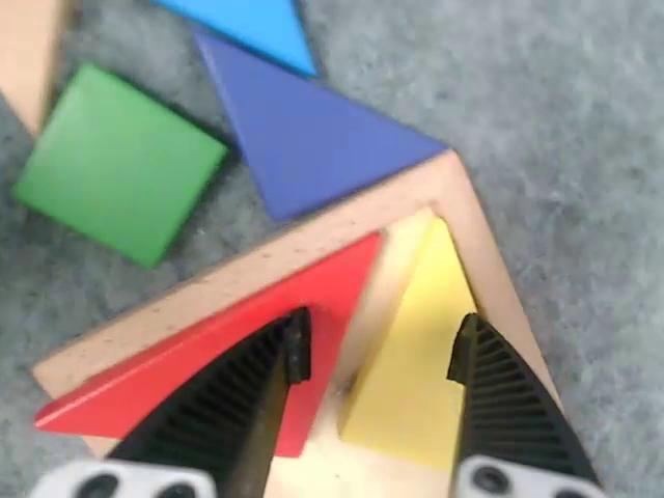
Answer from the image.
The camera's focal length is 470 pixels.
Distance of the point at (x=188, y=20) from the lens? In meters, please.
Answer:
0.122
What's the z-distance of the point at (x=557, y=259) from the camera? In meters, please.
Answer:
0.148
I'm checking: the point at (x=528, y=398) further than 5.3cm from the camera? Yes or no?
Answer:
Yes.
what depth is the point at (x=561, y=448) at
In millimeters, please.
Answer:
80
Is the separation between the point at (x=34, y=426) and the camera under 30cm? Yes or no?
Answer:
Yes.
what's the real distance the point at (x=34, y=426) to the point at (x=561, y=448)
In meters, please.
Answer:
0.145
